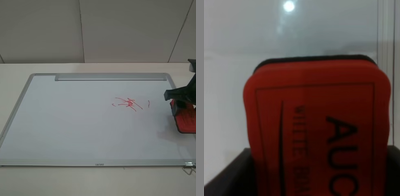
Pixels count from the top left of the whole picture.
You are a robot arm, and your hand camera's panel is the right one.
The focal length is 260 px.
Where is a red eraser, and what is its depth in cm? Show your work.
Position in the image: (316, 128)
Edge pixels: (247, 127), (389, 127)
Size in the image = 389 - 247 = 142 px
Actual size ≈ 4.9 cm
Depth = focal length · actual size / size in the image = 260 · 4.9 / 142 = 9.0 cm
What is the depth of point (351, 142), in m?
0.092
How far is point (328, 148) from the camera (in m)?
0.092
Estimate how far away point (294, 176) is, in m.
0.095
